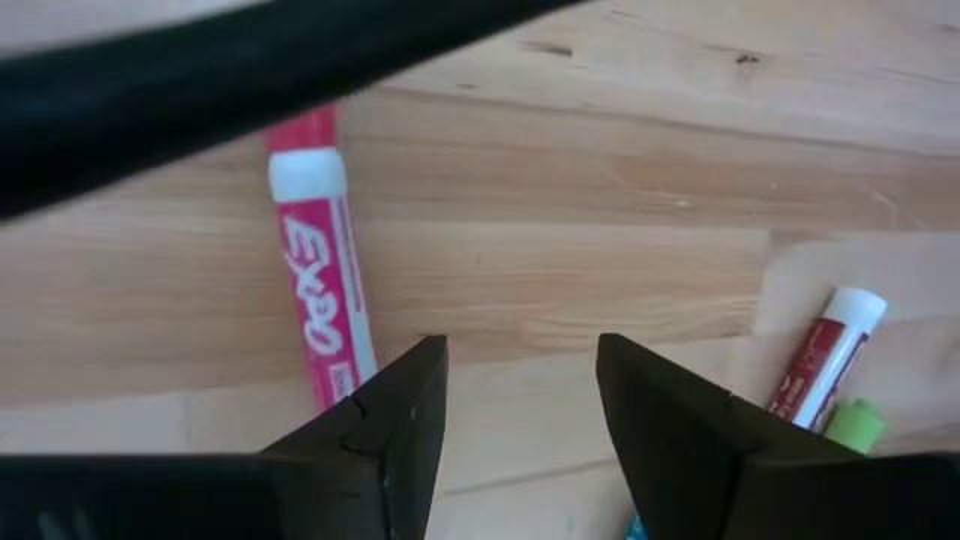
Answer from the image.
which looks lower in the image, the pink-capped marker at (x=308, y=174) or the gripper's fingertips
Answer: the gripper's fingertips
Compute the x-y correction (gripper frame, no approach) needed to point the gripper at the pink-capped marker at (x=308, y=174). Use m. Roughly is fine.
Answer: left by 0.05 metres, up by 0.04 metres
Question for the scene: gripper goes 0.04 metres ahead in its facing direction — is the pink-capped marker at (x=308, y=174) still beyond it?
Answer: no
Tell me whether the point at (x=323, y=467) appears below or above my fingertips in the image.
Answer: below
